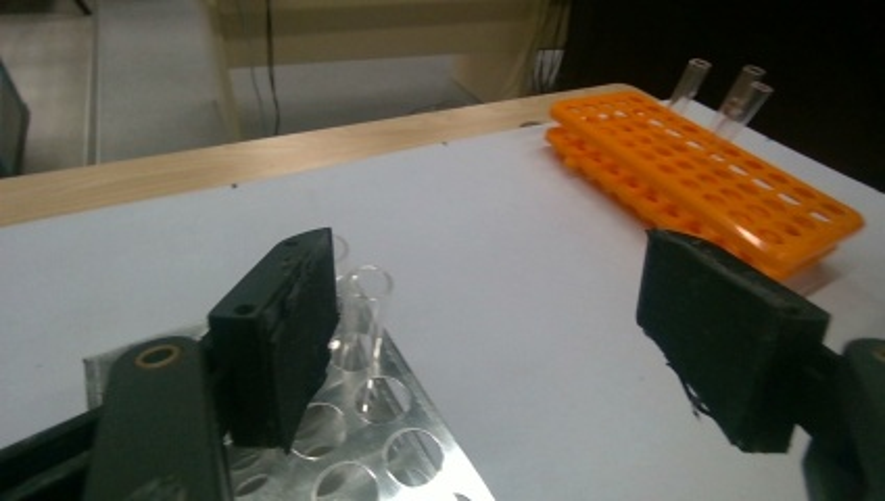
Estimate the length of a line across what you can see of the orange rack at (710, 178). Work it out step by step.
Physical size ≈ 24.6 cm
Opposite edges: (552, 108), (823, 256)
Size in the image = √((823 - 552)² + (256 - 108)²) = 309 px
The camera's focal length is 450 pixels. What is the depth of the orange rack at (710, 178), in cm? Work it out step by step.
Distance = focal length × physical size / size in the image = 450 × 24.6 / 309 = 35.8 cm
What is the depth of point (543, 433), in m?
0.235
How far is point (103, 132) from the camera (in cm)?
164.2
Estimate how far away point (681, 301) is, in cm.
8.5
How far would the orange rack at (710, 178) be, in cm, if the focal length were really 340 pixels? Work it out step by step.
Distance = focal length × physical size / size in the image = 340 × 24.6 / 309 = 27.1 cm
